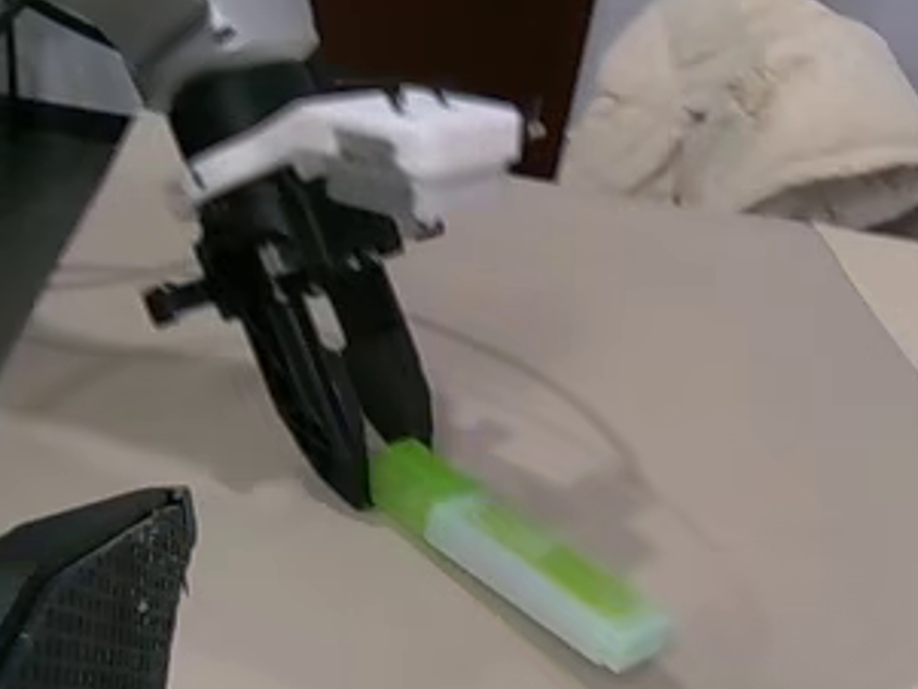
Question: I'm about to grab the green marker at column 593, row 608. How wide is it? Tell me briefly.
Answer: Approximately 23 millimeters.

